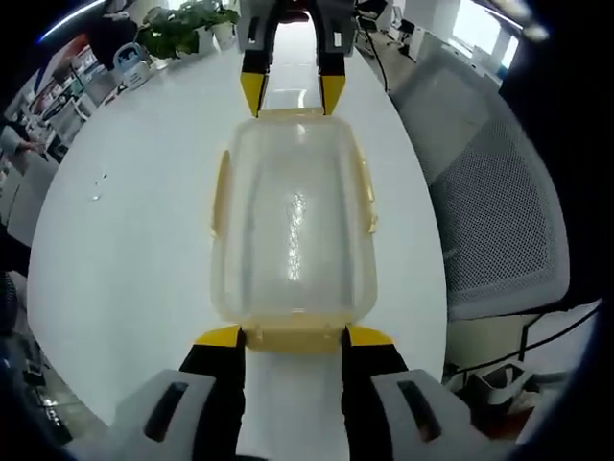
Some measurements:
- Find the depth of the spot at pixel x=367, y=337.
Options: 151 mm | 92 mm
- 92 mm
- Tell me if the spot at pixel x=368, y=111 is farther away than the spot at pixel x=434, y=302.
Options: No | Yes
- Yes
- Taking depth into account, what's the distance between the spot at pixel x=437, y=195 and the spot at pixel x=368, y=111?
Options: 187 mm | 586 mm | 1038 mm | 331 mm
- 187 mm
